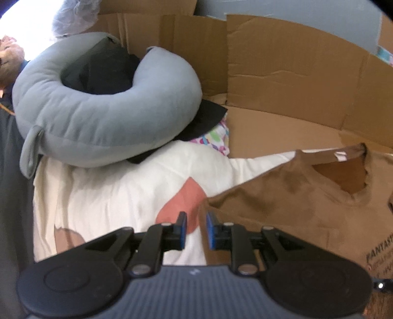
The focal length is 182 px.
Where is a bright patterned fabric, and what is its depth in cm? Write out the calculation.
Position in the image: (216, 139)
Endpoints: (210, 130), (228, 154)
Size in pixels = sqrt((228 - 210)^2 + (154 - 130)^2) = 30 px
Actual size ≈ 4.8 cm
Distance from the camera = focal length * actual size / size in pixels = 182 * 4.8 / 30 = 29.1 cm
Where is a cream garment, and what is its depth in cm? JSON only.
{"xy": [118, 191], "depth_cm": 19.1}
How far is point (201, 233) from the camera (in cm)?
18.9
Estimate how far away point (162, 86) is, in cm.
20.1
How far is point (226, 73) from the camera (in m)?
0.331
